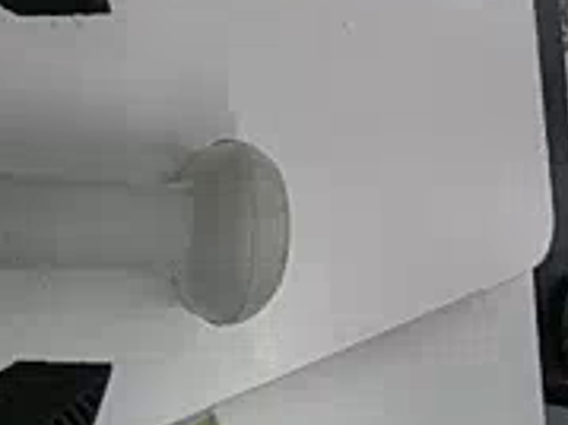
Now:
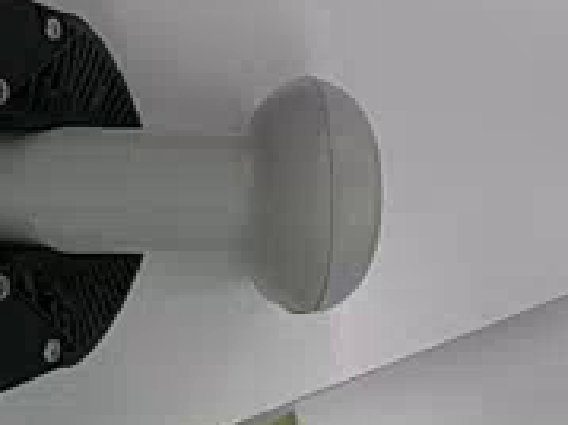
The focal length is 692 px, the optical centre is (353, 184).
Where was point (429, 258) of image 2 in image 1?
[335, 274]
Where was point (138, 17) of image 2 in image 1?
[83, 78]
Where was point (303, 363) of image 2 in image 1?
[226, 369]
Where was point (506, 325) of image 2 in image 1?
[405, 328]
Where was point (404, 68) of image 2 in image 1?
[313, 111]
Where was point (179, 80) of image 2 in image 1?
[119, 131]
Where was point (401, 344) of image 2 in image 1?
[311, 349]
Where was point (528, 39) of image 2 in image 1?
[421, 80]
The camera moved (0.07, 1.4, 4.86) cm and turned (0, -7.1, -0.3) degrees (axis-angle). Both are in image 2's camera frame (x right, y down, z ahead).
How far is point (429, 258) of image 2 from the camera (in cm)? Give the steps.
In image 1: (335, 274)
Lens distortion: small
Corrected for the turn = (335, 274) rotated by (0, 7.1, 0.3) degrees = (420, 275)
Shift in y = 275 - 258 = 17 px
Pixels from centre = 275 - 184 = 91 px
Depth = (focal length × move down - pixels from centre × move ahead) / shift = (692 × 1.4 - 91 × 4.86) / 17 = (968.8 - 442.26) / 17 = 526.54 / 17 = 31.0 cm
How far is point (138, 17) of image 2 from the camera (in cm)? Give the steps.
In image 1: (83, 78)
Lens distortion: small
Corrected for the turn = (83, 78) rotated by (0, 7.1, 0.3) degrees = (178, 81)
Shift in y = 81 - 17 = 64 px
Pixels from centre = 81 - 184 = -103 px
Depth = (focal length × move down - pixels from centre × move ahead) / shift = (692 × 1.4 - (-103) × 4.86) / 64 = (968.8 - (-500.58)) / 64 = 1469.38 / 64 = 23.0 cm
